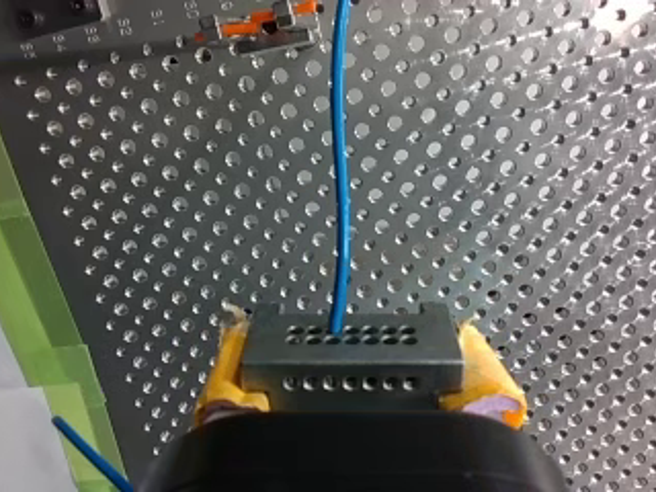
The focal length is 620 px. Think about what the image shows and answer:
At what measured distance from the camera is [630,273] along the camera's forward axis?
0.382m

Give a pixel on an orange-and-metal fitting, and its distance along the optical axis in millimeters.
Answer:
(253, 25), 202 millimeters

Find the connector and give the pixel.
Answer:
[351, 347]

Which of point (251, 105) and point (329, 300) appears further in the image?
point (329, 300)

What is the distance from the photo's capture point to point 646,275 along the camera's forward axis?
0.381 meters

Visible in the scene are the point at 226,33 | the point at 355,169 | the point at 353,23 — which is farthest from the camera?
the point at 355,169

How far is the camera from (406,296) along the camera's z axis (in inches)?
15.55

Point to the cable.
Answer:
(341, 206)

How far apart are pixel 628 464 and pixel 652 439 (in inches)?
0.96

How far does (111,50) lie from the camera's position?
14.23 inches

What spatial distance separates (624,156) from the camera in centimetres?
36.0

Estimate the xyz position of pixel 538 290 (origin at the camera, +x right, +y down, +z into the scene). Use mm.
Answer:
(133, 28, 388)

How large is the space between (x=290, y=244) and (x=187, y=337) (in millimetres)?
95

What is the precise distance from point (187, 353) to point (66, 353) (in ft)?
0.272

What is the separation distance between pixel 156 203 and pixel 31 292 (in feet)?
0.352

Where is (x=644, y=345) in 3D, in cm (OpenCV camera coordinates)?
(20.5, 6.4, 39.6)

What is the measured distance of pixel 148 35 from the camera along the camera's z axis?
358 mm

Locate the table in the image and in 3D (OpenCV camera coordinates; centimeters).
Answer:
(568, 206), at (14.5, -2.4, 37.1)

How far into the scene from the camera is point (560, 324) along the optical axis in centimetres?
39.4

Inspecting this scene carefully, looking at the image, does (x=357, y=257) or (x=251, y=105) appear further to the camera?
(x=357, y=257)

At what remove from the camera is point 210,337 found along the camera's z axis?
1.359 feet
